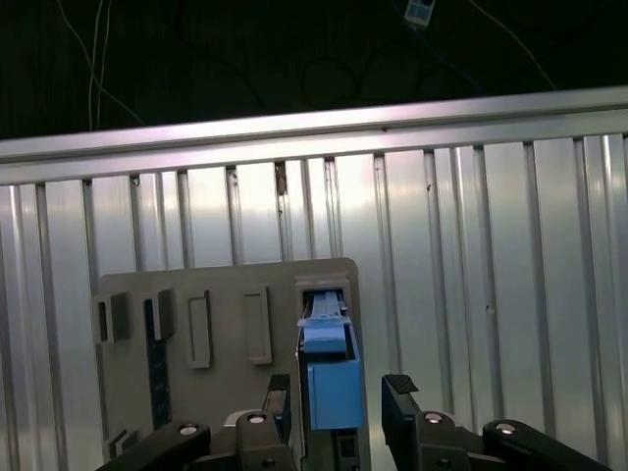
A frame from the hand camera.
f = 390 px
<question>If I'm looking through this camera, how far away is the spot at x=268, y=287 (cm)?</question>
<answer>30.2 centimetres</answer>
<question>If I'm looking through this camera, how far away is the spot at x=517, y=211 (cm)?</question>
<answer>30.9 centimetres</answer>
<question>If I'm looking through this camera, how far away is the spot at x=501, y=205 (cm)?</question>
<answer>30.9 centimetres</answer>
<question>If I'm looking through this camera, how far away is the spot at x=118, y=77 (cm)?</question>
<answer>115.4 centimetres</answer>
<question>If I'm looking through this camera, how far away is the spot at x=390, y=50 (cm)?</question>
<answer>112.3 centimetres</answer>
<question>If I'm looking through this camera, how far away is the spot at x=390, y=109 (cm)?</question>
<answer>31.0 centimetres</answer>
